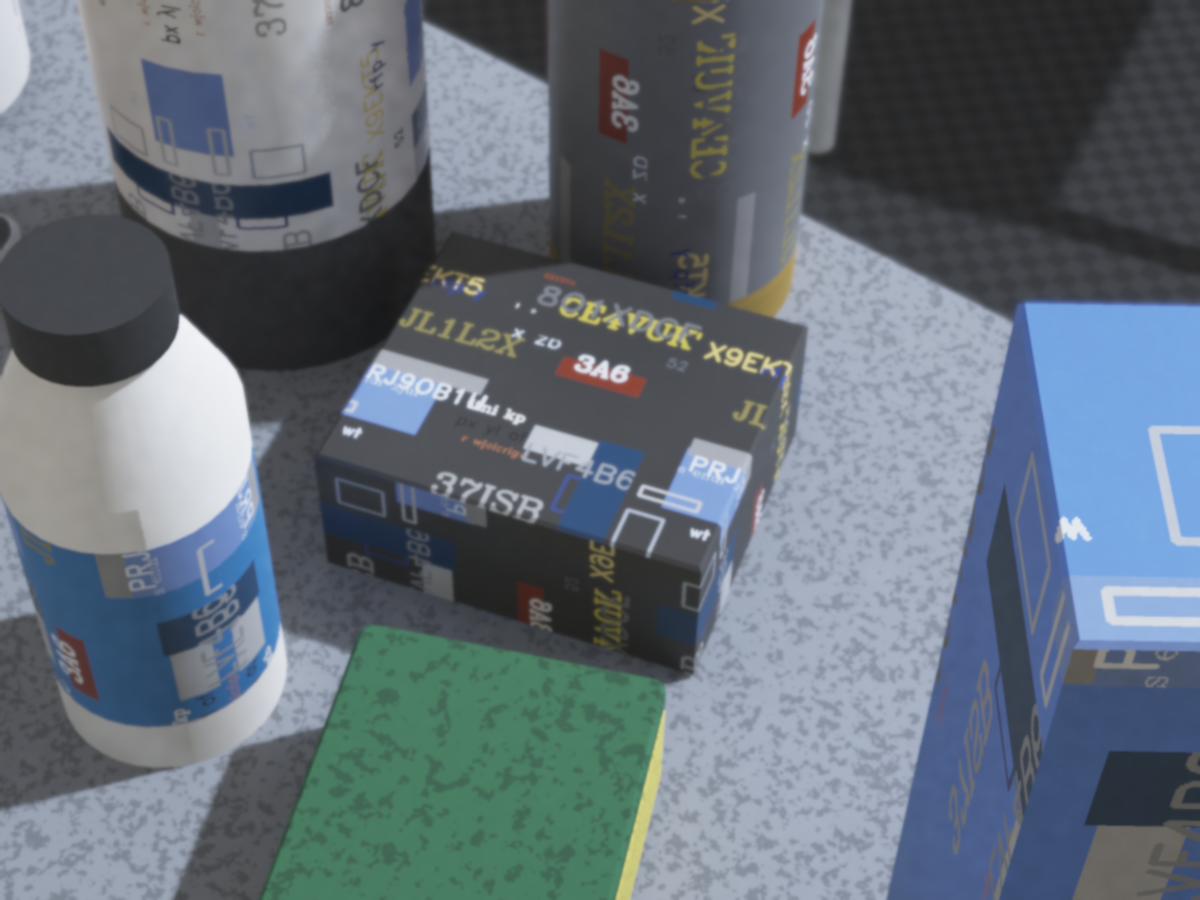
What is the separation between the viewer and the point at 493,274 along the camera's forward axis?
0.499m

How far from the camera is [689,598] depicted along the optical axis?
451 mm

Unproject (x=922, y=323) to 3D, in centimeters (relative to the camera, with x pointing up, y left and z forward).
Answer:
(3.1, -8.0, 54.3)

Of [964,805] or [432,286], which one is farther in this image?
[432,286]

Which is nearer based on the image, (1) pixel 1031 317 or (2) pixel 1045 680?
(2) pixel 1045 680

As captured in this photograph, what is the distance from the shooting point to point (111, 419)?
385mm

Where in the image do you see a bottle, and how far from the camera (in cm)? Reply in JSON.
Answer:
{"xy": [134, 499], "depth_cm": 39.2}

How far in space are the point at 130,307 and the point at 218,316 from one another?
143 mm

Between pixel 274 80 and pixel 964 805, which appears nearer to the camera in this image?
pixel 964 805

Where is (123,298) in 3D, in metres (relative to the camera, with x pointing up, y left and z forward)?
(0.026, 0.082, 0.377)

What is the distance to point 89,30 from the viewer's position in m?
0.475

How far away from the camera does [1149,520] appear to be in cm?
27.3

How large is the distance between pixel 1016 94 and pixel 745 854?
1403 mm

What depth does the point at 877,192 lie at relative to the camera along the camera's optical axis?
1.682 metres

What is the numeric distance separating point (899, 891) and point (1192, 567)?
15.1cm

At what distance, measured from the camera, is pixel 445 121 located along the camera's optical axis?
591mm

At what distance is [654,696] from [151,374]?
117 mm

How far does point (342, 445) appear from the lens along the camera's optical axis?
46.4 cm
